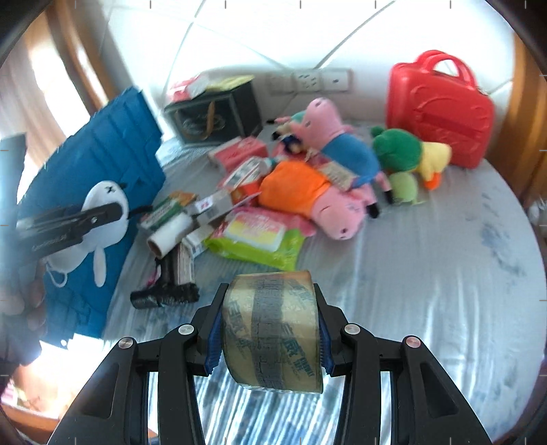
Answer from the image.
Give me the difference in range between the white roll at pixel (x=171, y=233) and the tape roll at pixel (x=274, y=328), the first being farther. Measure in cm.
Approx. 26.6 cm
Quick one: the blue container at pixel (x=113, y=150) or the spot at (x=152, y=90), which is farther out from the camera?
The spot at (x=152, y=90)
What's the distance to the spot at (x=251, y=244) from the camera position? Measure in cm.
Approx. 31.8 cm
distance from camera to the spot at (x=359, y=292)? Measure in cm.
Approx. 28.2 cm
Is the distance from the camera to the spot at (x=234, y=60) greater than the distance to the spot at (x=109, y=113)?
Yes
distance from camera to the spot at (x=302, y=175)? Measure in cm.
Approx. 33.4 cm
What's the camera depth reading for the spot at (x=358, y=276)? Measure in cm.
Approx. 29.5 cm
